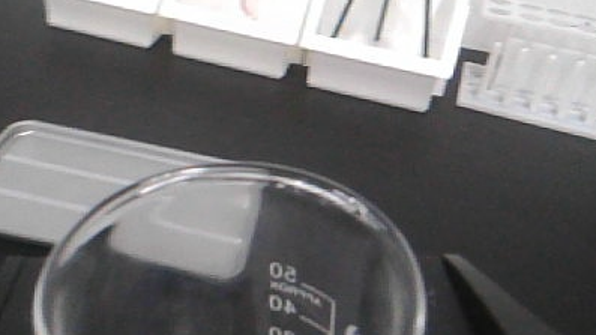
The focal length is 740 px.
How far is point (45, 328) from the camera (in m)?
0.096
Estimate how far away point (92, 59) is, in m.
0.815
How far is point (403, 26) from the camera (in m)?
0.942
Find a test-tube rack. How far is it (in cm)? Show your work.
Position in the image: (566, 71)
Endpoints: (568, 131), (595, 19)
Size in pixels = √((595 − 568)² + (131 − 19)²) = 115 px
True size ≈ 12.4 cm
Depth = focal length × true size / size in pixels = 740 × 12.4 / 115 = 79.8 cm
